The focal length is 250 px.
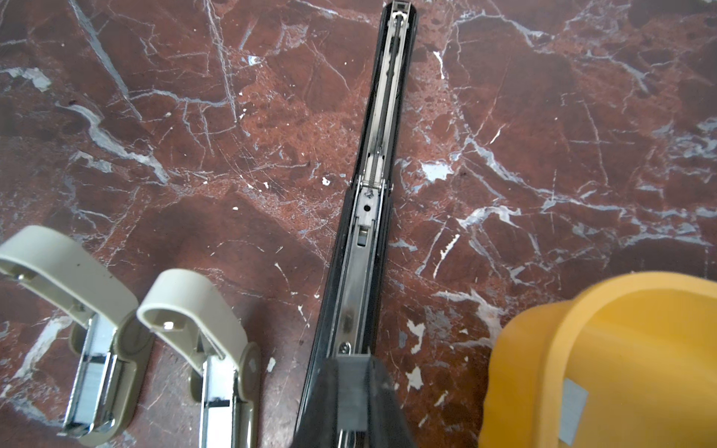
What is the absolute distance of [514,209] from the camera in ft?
0.553

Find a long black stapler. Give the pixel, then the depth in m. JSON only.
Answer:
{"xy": [372, 194], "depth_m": 0.144}

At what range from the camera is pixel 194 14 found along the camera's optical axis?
229mm

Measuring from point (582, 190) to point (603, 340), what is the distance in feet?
0.292

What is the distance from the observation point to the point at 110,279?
0.125m

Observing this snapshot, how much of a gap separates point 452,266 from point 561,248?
0.232 feet

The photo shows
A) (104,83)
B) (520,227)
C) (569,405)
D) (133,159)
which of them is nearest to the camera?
(569,405)

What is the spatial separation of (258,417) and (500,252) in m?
0.169

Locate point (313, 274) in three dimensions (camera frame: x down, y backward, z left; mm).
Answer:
(29, -161, 23)

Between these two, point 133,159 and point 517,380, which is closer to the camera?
point 517,380

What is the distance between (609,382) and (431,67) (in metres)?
0.222

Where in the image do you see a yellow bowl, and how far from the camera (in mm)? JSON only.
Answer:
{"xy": [621, 349], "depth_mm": 139}

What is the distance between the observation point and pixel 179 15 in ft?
0.751

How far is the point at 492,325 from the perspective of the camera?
149mm

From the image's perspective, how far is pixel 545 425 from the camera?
0.261 feet

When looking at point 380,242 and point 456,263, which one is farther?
point 456,263

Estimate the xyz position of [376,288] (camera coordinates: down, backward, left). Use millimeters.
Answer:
(30, -130, -14)

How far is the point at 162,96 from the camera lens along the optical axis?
204 millimetres

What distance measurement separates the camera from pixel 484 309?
5.97 inches
